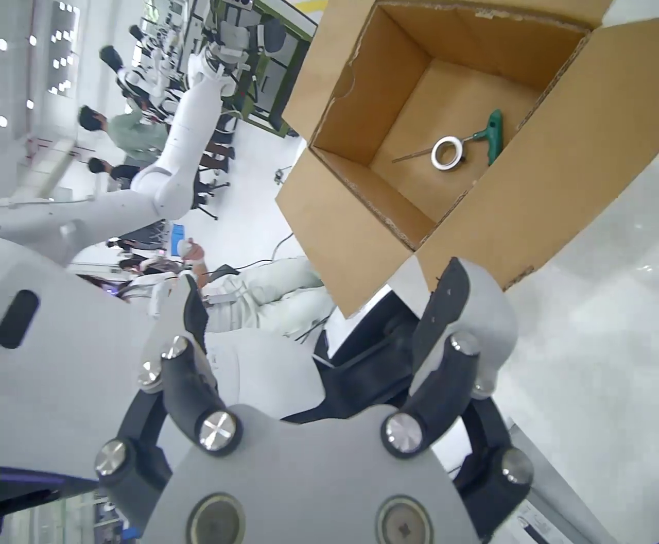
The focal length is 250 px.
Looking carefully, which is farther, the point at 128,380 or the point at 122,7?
the point at 122,7

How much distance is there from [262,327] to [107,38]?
630.9cm

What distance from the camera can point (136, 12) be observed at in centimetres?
383.7

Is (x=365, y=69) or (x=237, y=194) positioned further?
(x=237, y=194)

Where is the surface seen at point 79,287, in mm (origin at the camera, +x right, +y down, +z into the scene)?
(-306, 32, 295)

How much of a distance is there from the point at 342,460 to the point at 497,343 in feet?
0.196

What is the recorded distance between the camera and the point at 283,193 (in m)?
0.500

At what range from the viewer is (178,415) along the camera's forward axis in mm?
63

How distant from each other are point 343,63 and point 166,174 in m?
0.442

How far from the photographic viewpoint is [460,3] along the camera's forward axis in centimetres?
22.8

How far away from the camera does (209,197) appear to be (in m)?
3.565

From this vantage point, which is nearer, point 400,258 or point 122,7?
point 400,258

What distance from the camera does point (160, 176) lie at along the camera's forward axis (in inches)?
21.52

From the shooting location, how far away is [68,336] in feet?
0.803

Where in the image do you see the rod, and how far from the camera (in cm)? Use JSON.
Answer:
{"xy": [420, 153], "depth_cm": 43.7}

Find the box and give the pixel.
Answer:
(515, 197)

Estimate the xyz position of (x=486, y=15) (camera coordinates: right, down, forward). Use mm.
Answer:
(159, -238, 211)

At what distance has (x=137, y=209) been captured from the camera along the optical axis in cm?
51.2

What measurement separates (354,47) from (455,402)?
48.6cm
